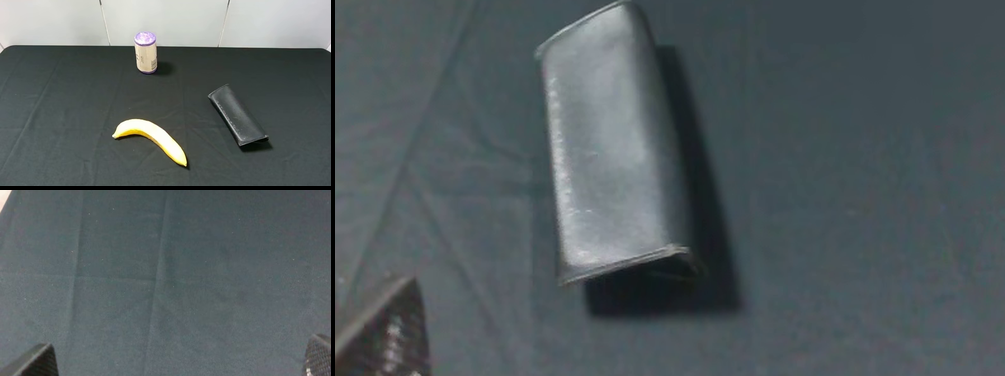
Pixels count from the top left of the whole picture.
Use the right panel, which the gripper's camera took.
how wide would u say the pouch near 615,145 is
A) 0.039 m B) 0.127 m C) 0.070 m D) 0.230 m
C) 0.070 m

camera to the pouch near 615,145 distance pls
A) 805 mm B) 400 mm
B) 400 mm

